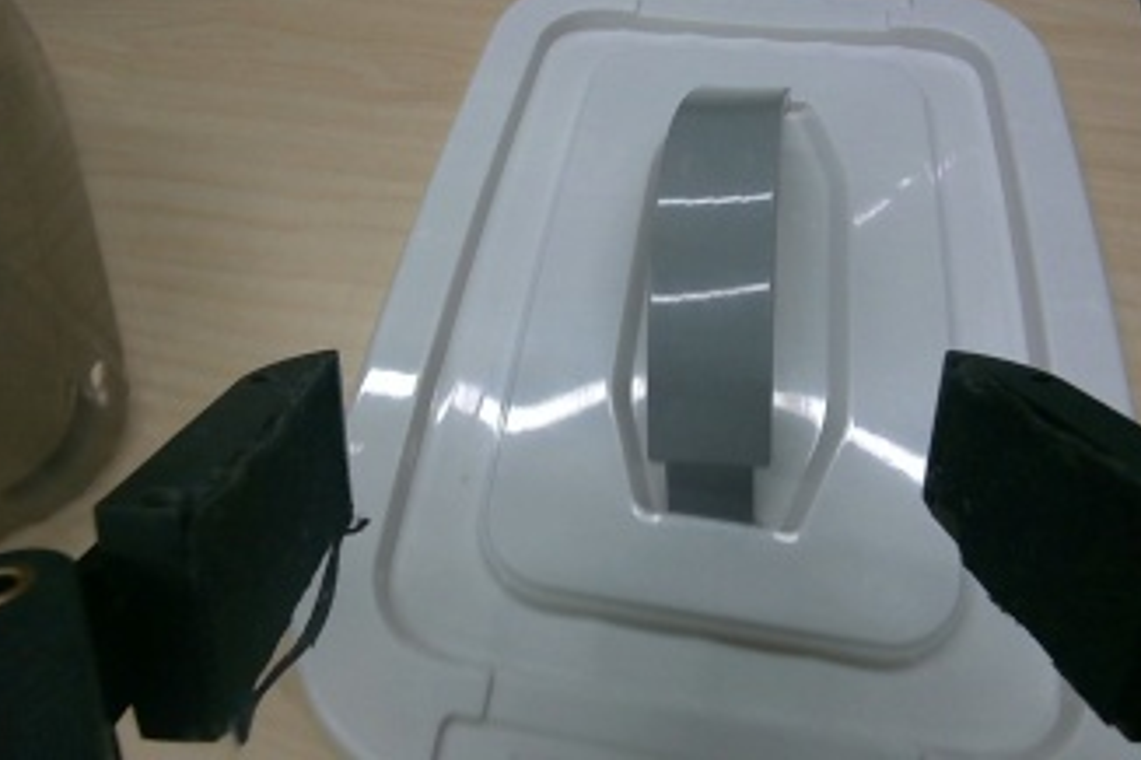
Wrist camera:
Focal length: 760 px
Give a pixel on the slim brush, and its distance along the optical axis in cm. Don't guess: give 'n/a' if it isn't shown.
n/a
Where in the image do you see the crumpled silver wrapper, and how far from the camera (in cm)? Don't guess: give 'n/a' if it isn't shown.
n/a
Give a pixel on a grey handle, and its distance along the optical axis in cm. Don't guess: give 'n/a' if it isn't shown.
729,295, 14 cm
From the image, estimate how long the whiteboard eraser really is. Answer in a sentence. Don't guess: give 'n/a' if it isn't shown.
n/a
